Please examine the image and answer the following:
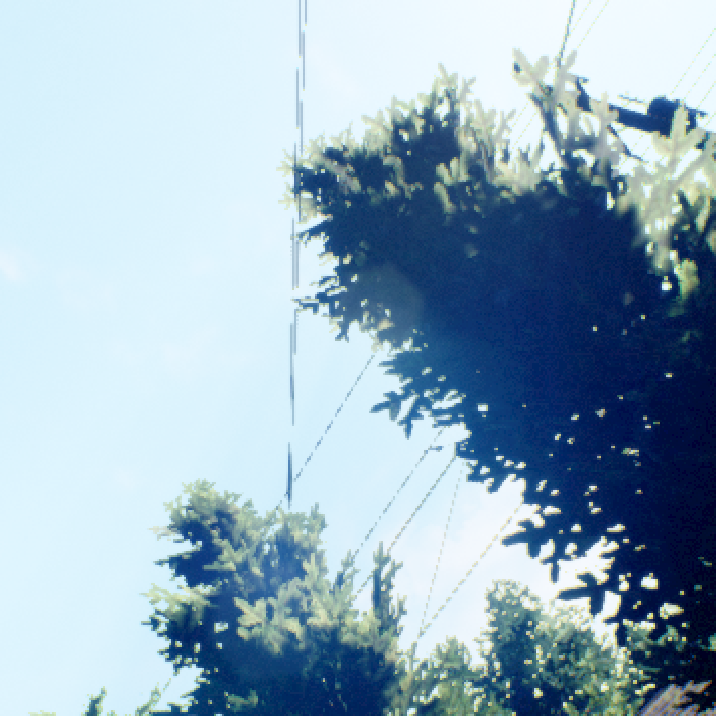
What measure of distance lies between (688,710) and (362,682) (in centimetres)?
2417

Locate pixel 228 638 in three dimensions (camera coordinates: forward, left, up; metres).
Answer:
(8.12, 1.72, -3.74)

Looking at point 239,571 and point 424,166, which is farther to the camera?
point 239,571

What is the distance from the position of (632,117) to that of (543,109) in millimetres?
3304

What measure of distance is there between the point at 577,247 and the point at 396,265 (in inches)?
69.5

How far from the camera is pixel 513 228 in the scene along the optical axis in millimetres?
5989

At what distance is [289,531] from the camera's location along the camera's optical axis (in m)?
8.88

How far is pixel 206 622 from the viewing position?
8.13 metres

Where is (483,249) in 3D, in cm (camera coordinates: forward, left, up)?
(609, -112, 95)

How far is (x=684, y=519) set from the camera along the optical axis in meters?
4.28

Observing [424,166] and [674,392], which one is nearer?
[674,392]

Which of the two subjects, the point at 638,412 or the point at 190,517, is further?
the point at 190,517

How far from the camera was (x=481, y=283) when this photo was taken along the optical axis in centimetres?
638

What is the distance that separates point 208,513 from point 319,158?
215 inches

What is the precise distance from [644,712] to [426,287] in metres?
28.9

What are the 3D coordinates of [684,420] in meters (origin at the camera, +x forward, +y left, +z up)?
(4.86, -2.41, -0.48)

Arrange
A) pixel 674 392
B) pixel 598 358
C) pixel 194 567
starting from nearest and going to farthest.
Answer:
1. pixel 674 392
2. pixel 598 358
3. pixel 194 567

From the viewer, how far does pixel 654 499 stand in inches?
172

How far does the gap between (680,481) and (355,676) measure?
480cm

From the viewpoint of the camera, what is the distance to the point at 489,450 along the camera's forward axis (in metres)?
6.88

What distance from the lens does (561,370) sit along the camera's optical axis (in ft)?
20.9

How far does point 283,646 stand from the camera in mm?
7069

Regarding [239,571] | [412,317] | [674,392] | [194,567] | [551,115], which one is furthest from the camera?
[194,567]
